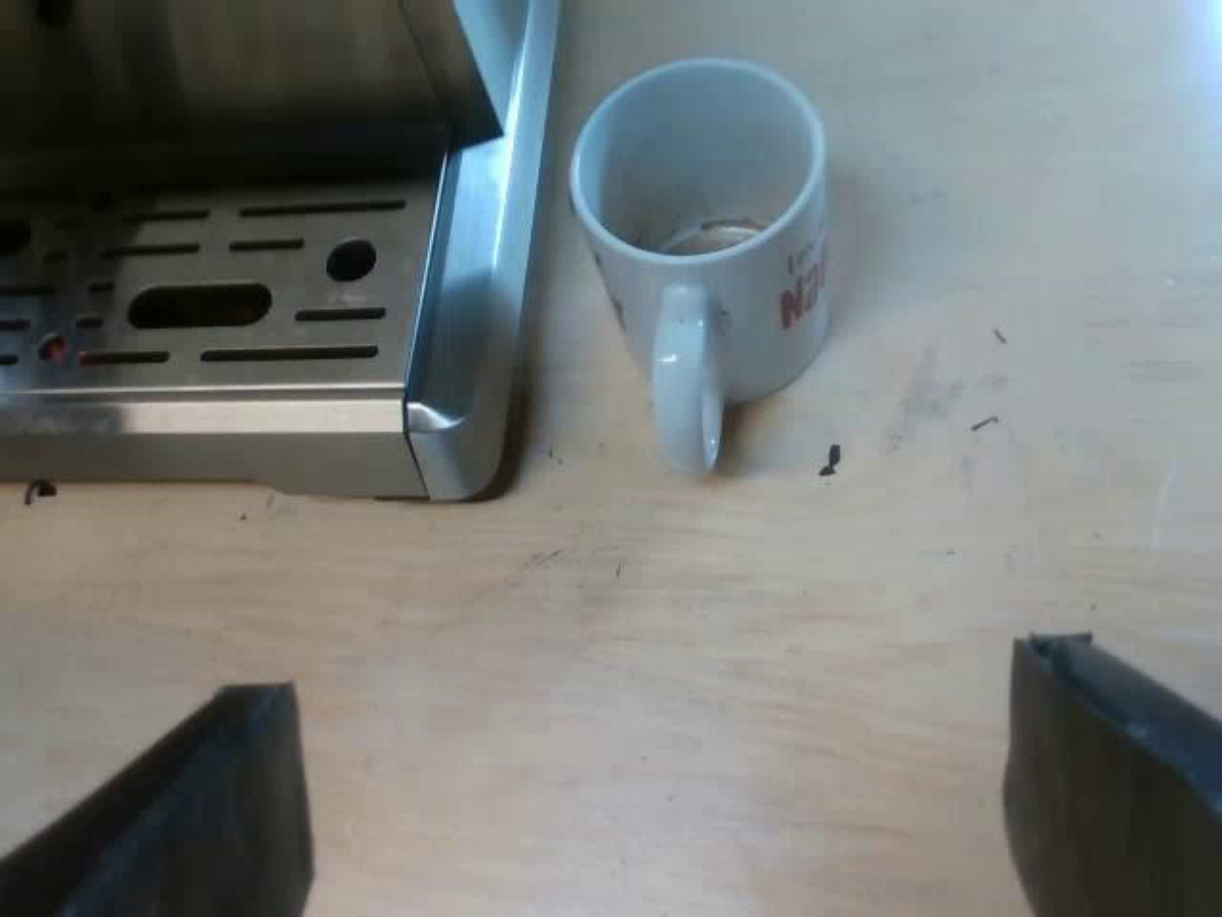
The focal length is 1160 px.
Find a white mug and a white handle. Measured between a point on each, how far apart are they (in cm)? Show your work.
White mug: pixel (697, 180), depth ≈ 43.4 cm
White handle: pixel (684, 362), depth ≈ 35.9 cm
Gap in the image plane ≈ 7.5 cm
Depth gap = 43.4 - 35.9 = 7.5 cm
Straight-line distance = sqrt(gap in the image plane^2 + depth gap^2) = sqrt(7.5^2 + 7.5^2) = 10.6 cm
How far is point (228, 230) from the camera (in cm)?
44.3
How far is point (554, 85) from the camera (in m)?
0.523
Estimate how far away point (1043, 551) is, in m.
0.397
